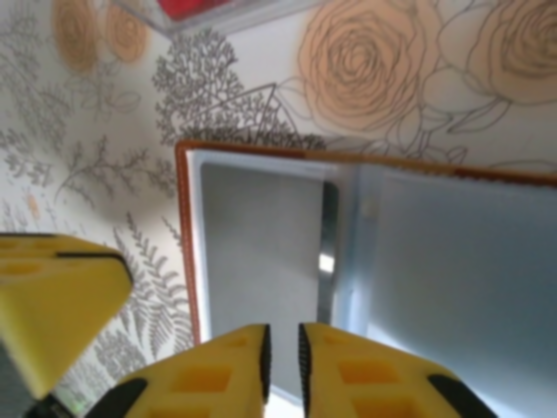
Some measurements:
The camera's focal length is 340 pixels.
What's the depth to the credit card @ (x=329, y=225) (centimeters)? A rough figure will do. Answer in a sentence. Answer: I'd say 10 cm.
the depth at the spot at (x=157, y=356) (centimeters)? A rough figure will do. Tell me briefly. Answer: 20 cm from the camera.
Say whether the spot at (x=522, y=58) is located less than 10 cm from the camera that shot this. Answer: Yes
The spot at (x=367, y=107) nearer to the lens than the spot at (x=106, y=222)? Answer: Yes
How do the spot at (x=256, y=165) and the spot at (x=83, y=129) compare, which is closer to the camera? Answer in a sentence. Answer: The nearer one is the spot at (x=256, y=165).
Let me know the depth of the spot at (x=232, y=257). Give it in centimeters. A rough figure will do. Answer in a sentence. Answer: It's roughly 13 cm from the lens.
